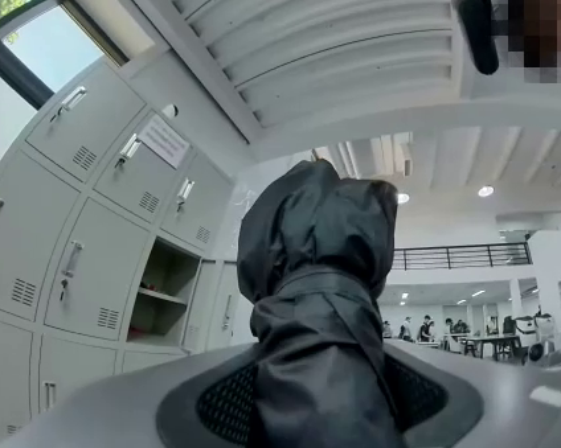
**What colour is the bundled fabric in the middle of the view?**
Black

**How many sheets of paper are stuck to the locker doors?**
There is one sheet of paper on the locker doors.

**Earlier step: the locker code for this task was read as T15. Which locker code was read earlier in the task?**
The locker code was T15.

**Give me the range from the camera to pixel column 312, row 114. (in metres)**
1.75

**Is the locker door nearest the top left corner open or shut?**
Shut

**What's the camera's distance to the open locker at column 163, row 296? (in metres)**
0.81

